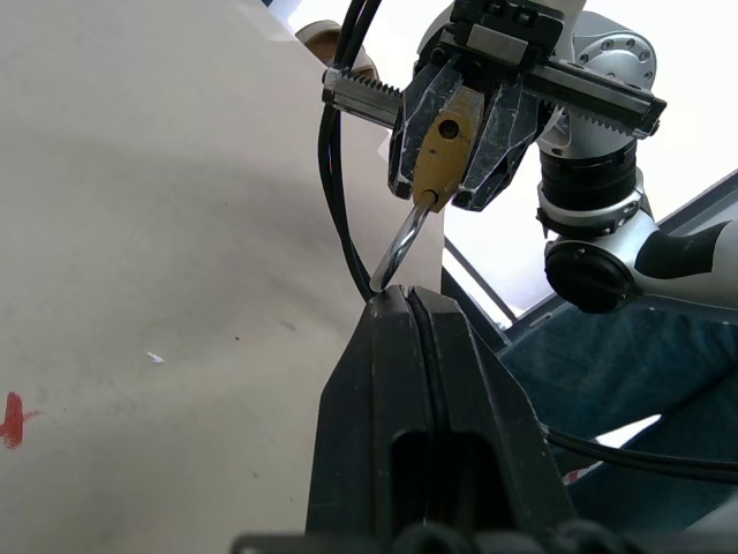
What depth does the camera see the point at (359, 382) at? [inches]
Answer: 2.7 inches.
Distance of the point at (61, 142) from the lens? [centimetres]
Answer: 20.2 centimetres.
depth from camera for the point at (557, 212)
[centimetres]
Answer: 30.1 centimetres.
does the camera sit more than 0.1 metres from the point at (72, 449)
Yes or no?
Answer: Yes.
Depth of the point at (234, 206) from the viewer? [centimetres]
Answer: 26.9 centimetres.
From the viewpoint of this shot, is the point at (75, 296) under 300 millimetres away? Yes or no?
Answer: Yes.
